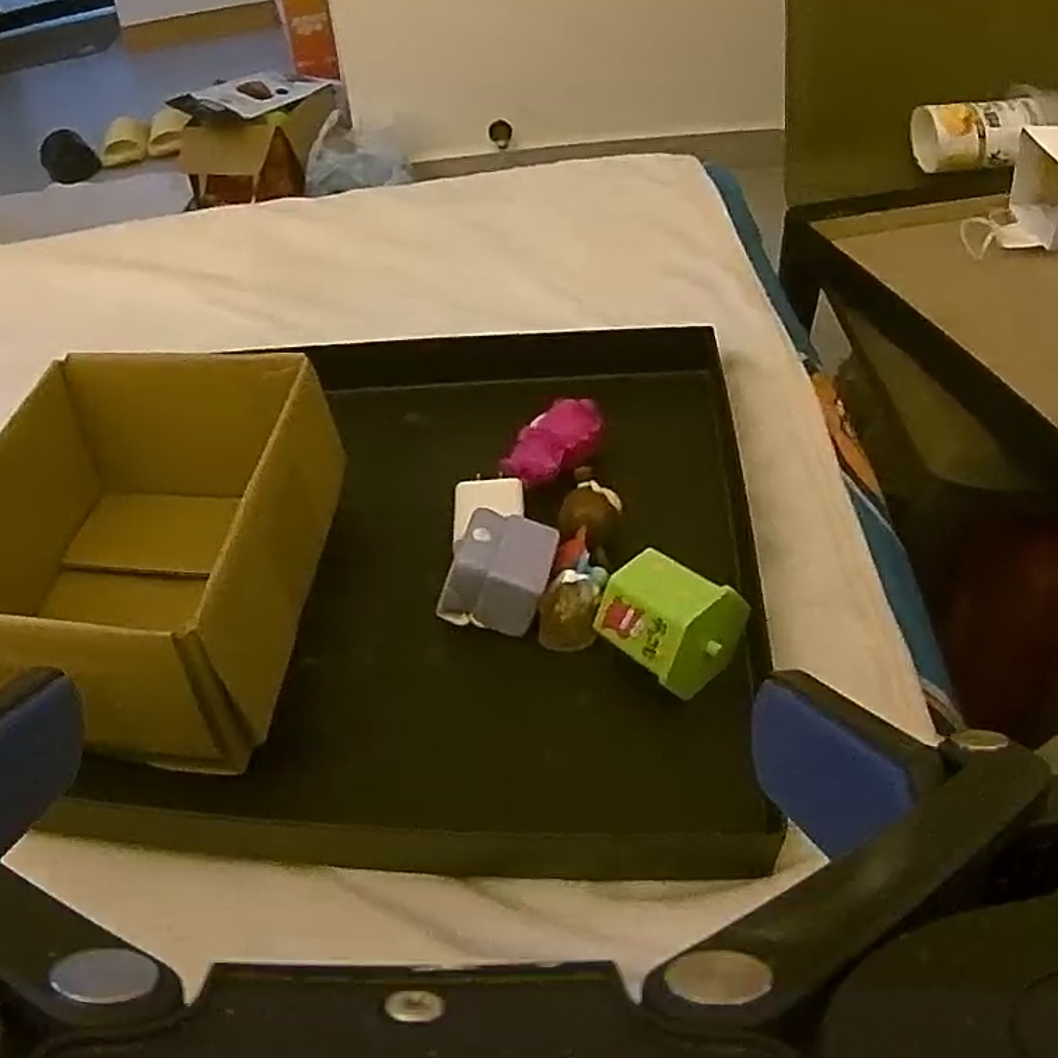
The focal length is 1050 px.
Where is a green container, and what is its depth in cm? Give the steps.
Pixel: (676, 623)
Edge pixels: (615, 572), (728, 661)
Size in pixels = √((728 - 615)² + (661 - 572)²) = 144 px
Real size ≈ 6.4 cm
Distance from the camera = focal length · real size / size in pixels = 1050 · 6.4 / 144 = 46.7 cm
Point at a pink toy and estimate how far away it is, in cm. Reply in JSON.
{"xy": [560, 440], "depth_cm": 56.3}
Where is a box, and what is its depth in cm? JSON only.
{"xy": [140, 535], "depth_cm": 57.5}
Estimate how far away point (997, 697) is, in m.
0.711
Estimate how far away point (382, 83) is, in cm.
176.5
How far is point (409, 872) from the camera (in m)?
0.404
